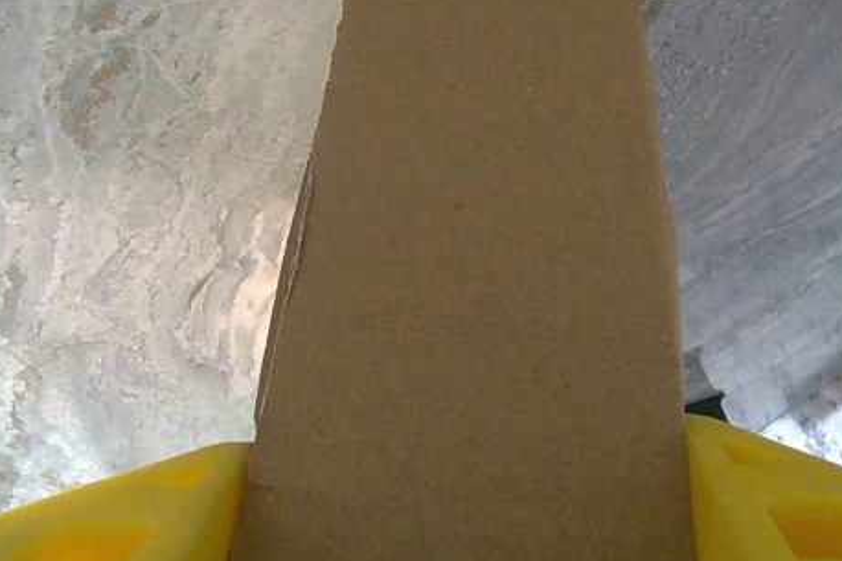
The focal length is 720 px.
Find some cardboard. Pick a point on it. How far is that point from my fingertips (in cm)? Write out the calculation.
Where the fingertips would meet: pixel (443, 469), depth ≈ 9.3 cm
Cardboard: pixel (467, 471), depth ≈ 7.6 cm
Ahead = object depth - fingertip depth = 7.6 - 9.3 = -1.7 cm
Right of the fingertips ≈ 0.2 cm
Down from the fingertips ≈ -0.6 cm
Distance = √(ahead² + right² + down²) = √((-1.7)² + 0.2² + (-0.6)²) = 1.8 cm
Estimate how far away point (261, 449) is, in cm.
8.0
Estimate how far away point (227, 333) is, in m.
0.28
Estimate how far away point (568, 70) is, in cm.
10.5
